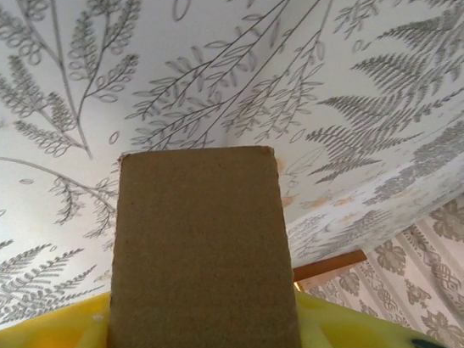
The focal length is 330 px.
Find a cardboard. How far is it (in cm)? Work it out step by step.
Pixel: (203, 313)
Edges: (113, 267), (290, 267)
Size in pixels = 290 - 113 = 177 px
Actual size ≈ 3.9 cm
Depth = focal length · actual size / size in pixels = 330 · 3.9 / 177 = 7.3 cm
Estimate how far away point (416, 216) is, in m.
0.456
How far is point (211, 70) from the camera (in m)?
0.099
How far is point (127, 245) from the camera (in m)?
0.074
